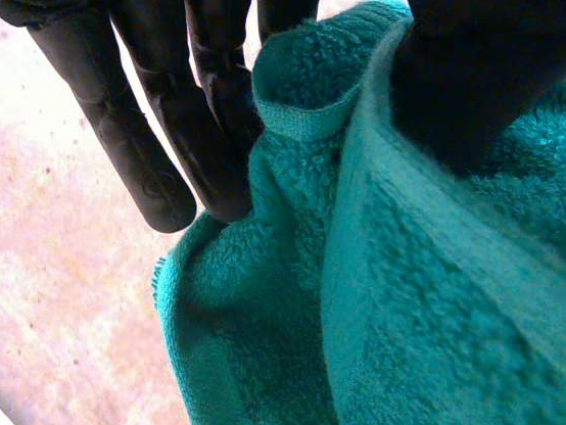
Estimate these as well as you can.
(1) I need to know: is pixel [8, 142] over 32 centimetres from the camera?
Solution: Yes.
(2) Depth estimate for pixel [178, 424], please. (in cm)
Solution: ~62.8 centimetres.
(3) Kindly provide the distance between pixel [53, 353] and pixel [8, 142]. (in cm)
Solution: ~36.2 centimetres.
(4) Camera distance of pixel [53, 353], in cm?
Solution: ~62.8 centimetres.
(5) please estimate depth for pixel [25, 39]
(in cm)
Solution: ~70.2 centimetres.
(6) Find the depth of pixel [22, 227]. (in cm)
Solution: ~65.5 centimetres.
